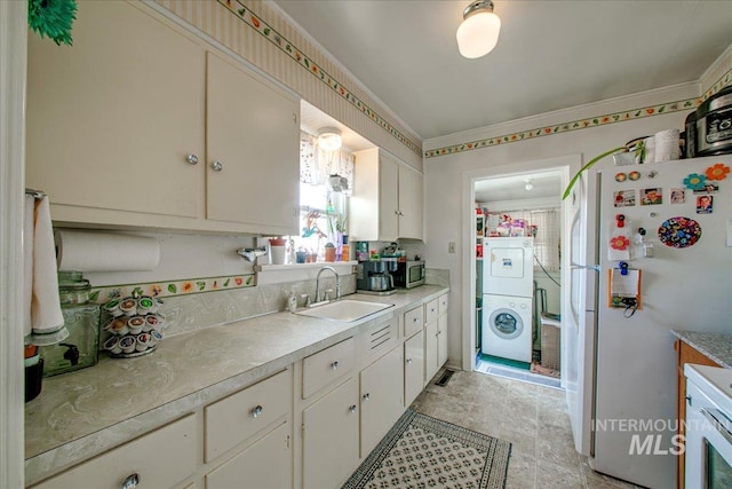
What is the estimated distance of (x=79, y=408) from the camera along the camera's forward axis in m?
0.65

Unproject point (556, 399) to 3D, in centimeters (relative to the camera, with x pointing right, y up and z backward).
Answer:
(163, -132, -235)

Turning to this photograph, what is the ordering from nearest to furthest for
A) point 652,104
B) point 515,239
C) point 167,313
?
point 167,313 < point 652,104 < point 515,239

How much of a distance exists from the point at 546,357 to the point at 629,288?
222cm

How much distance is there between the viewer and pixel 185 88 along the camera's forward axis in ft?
3.31

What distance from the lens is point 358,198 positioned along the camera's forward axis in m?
2.35

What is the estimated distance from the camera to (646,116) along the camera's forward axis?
2.13 m

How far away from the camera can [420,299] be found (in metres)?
2.15

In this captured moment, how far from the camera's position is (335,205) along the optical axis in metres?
2.34

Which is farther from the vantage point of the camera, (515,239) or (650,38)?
(515,239)

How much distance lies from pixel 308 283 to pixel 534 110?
2448 millimetres

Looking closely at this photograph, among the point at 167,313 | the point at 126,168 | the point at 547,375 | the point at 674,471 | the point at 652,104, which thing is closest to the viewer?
the point at 126,168

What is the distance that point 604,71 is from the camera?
189 centimetres

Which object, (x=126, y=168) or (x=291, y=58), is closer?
(x=126, y=168)

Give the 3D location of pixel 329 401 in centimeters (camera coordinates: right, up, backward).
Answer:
(-16, -71, -124)

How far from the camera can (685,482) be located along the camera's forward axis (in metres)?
1.13

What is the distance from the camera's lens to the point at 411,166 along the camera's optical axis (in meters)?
2.83

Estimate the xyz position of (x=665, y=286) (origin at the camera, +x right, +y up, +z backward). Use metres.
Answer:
(1.53, -0.22, -1.40)

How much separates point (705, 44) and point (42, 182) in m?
3.15

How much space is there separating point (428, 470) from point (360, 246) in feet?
5.22

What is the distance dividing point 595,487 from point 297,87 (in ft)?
8.86

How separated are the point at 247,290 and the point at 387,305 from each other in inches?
35.4
